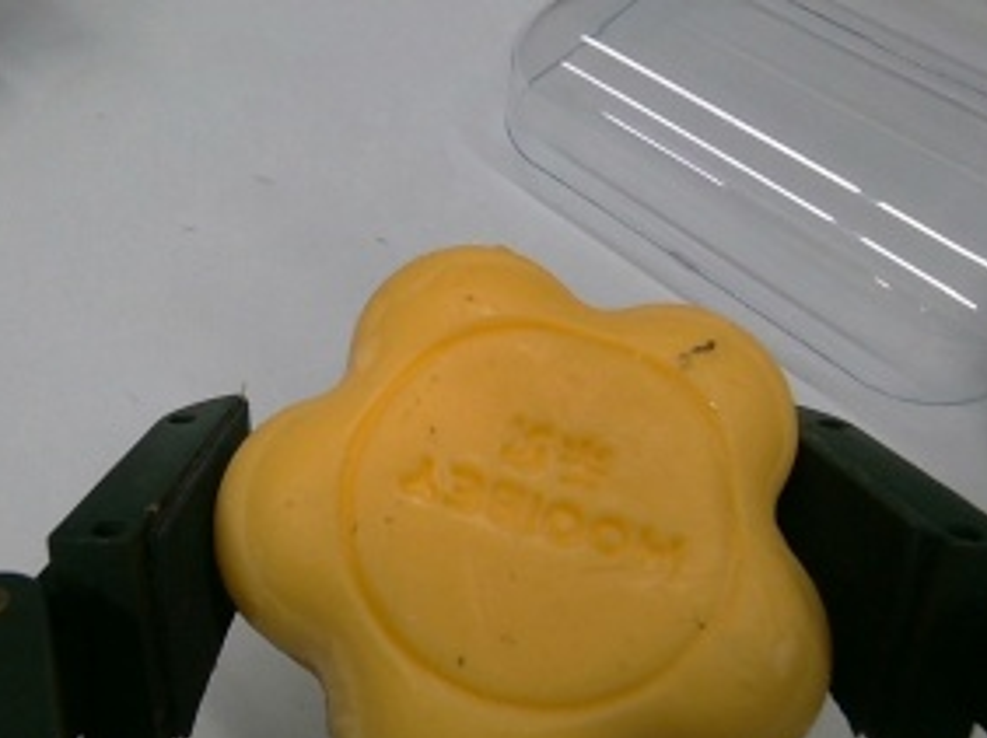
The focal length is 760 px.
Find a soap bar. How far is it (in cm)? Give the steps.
Position in the image: (530, 526)
Edge pixels: (235, 588), (770, 501)
Size in pixels = √((770 − 235)² + (588 − 501)²) = 542 px
Real size ≈ 4.7 cm
Distance from the camera = focal length × real size / size in pixels = 760 × 4.7 / 542 = 6.6 cm
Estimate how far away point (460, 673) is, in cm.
5.8
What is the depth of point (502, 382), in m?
0.065
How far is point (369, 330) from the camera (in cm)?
7.3
